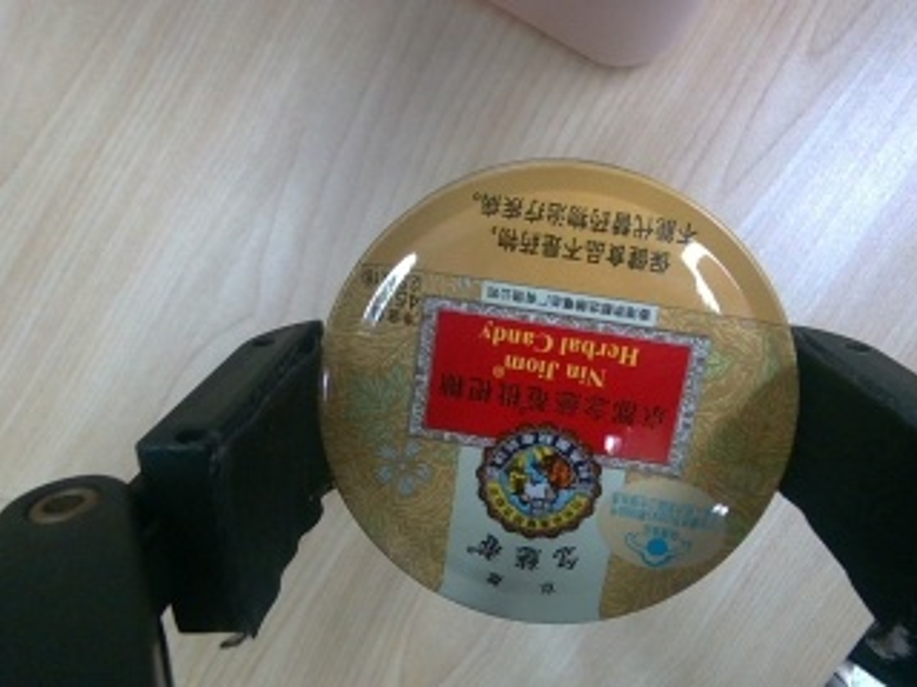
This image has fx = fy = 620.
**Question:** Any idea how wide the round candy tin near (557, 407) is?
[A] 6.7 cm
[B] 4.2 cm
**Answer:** A

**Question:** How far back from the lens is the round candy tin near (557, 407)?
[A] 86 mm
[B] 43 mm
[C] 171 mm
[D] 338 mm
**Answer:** A

